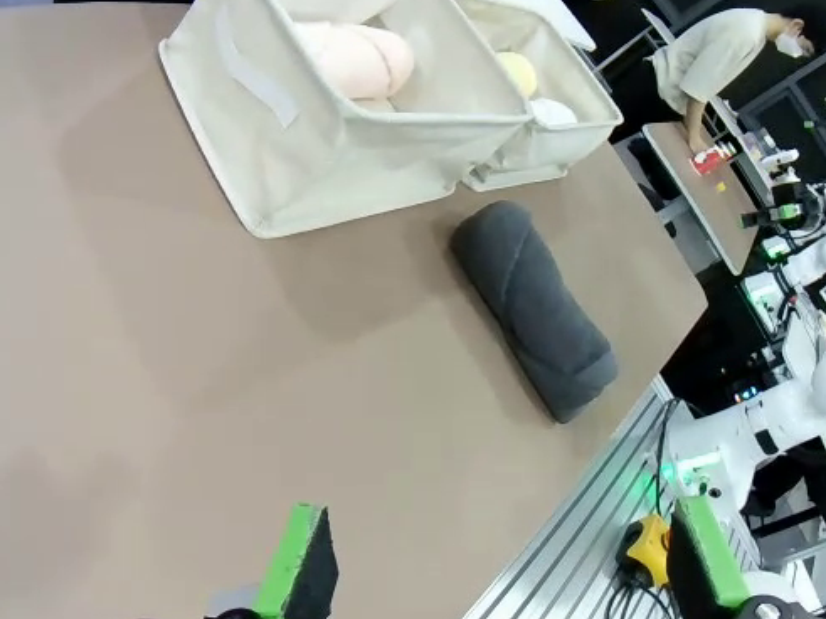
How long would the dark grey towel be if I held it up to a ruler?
207 millimeters.
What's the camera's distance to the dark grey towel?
563 millimeters.
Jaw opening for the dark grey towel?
72 millimeters.
